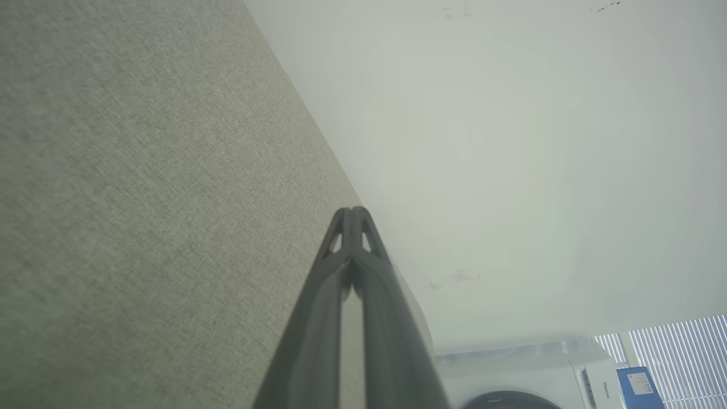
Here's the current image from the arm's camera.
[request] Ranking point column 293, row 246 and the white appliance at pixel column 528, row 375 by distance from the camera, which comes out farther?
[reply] The white appliance at pixel column 528, row 375 is further away.
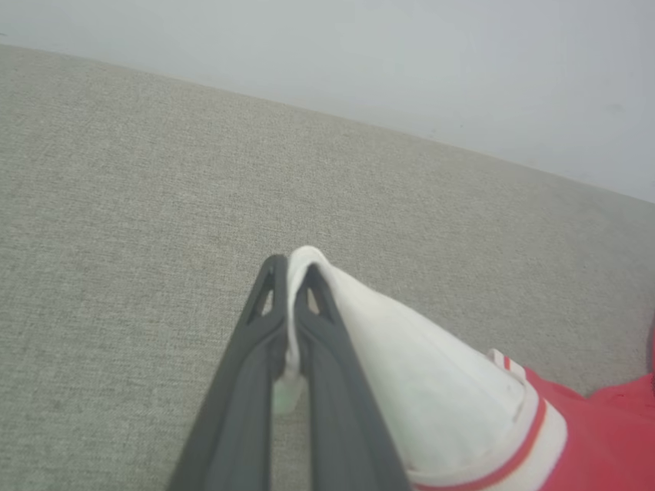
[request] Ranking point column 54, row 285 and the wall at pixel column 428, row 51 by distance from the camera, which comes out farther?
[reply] The wall at pixel column 428, row 51 is further away.
